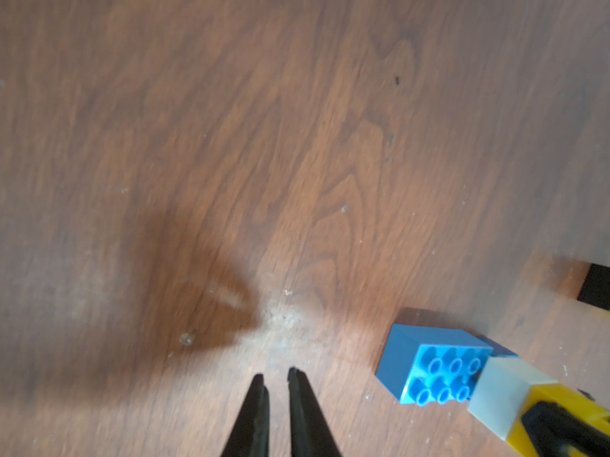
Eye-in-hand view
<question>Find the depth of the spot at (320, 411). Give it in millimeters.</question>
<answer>74 mm</answer>
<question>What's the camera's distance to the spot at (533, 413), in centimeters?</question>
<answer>12.4 cm</answer>
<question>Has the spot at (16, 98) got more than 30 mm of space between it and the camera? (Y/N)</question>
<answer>Y</answer>
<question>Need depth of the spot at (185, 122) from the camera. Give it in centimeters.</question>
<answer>7.9 cm</answer>
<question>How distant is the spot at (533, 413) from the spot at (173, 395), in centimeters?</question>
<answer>15.8 cm</answer>
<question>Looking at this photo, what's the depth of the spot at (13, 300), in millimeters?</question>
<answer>69 mm</answer>
